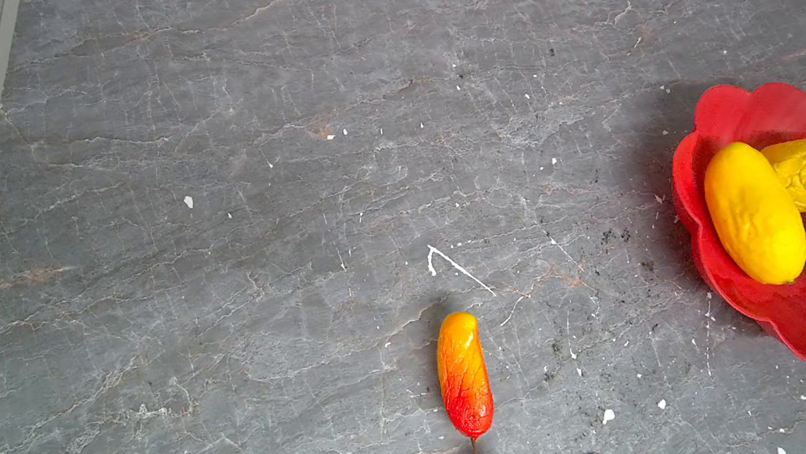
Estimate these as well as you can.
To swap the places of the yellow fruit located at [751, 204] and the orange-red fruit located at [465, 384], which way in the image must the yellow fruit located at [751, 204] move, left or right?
left

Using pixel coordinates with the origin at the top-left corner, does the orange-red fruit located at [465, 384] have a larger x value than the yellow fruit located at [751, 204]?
no

